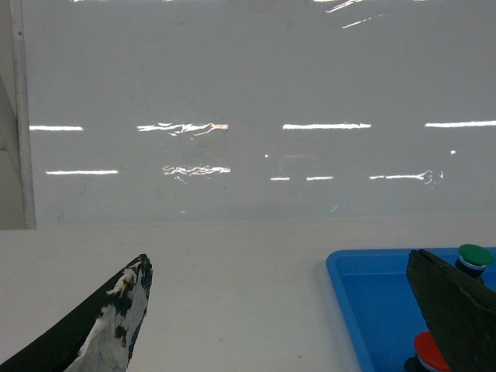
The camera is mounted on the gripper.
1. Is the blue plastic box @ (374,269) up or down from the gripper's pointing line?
down
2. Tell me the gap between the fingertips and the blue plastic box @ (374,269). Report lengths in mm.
421
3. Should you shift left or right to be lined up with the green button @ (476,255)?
right
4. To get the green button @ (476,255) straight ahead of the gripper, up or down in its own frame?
down
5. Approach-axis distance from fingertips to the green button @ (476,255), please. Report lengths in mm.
222
